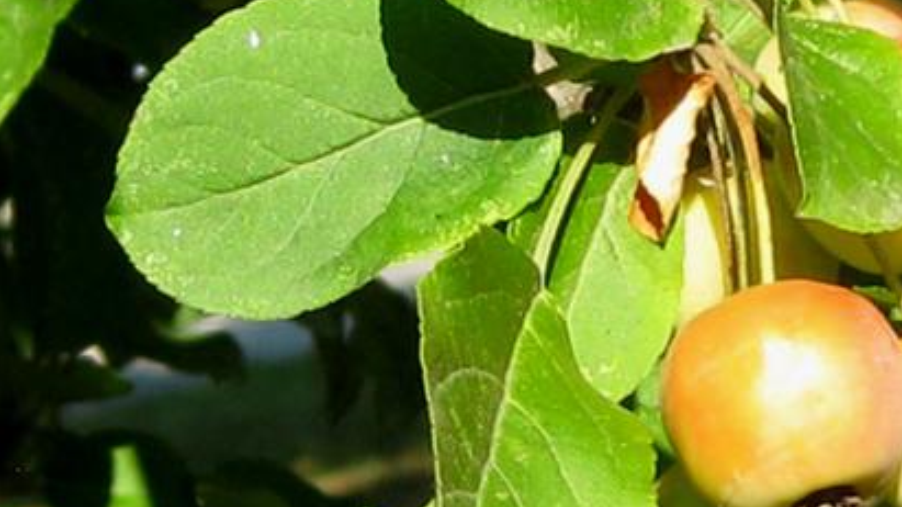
Quick one: depth of the apple at (788, 407)? I need it in metres. A rough figure will do. Just the number.
0.48
Depth of the apple stem at (747, 163) from the viewer? I need it in metres. A rough figure will do. Just the number.
0.51
Quick check: how far is the apple at (788, 407) from the cluster of apple at (859, 396)? I need it in metres. A rough figure will do. Just the number.
0.01
Need depth of the cluster of apple at (859, 396) from the camera. I need it in metres. A rough figure will do. Just the number.
0.48
How far away does the green leaf at (519, 481) sit from the point where this was shot? I need it in metres. A rough figure will do. Just the number.
0.49
From the camera, how far is the spot at (663, 5)? I need it in metres. A rough figure will do. Just the number.
0.51
